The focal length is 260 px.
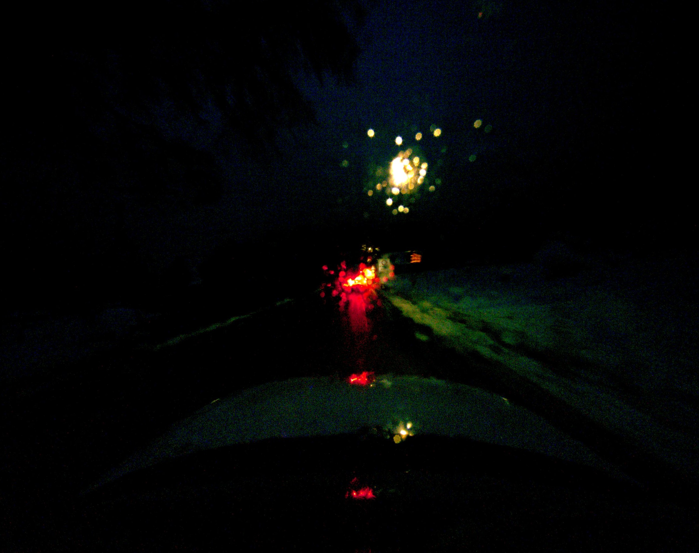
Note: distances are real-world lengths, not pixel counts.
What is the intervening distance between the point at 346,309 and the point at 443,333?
6.14 metres

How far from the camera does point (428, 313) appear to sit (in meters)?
9.89

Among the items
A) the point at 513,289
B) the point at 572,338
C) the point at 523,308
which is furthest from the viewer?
the point at 513,289

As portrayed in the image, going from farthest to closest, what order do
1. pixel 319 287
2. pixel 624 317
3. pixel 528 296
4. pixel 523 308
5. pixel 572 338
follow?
pixel 319 287 > pixel 528 296 > pixel 523 308 > pixel 624 317 > pixel 572 338

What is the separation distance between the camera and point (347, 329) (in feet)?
25.7

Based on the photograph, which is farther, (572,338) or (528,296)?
(528,296)

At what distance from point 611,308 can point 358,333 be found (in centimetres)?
940

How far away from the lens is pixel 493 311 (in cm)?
1148

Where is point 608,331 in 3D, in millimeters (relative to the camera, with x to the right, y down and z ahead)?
(6725, 1488, 6931)

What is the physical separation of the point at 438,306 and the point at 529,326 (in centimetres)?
557

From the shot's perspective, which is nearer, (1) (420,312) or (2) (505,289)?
(1) (420,312)

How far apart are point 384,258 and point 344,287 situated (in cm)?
595

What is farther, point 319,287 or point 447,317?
point 319,287

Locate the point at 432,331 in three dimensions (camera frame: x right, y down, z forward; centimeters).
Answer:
(212, 151, 710)

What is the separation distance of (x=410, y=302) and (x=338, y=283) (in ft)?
42.1

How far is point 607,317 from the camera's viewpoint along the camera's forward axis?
832 cm

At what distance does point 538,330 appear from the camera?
768 cm

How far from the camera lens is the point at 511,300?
1361 centimetres

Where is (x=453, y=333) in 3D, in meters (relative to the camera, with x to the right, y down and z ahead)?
(2.62, 1.51, 6.89)

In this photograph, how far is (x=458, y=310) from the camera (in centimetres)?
1278

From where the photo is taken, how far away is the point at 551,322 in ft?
28.4

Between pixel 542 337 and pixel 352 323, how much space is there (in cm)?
544

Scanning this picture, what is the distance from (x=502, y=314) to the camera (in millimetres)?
10896
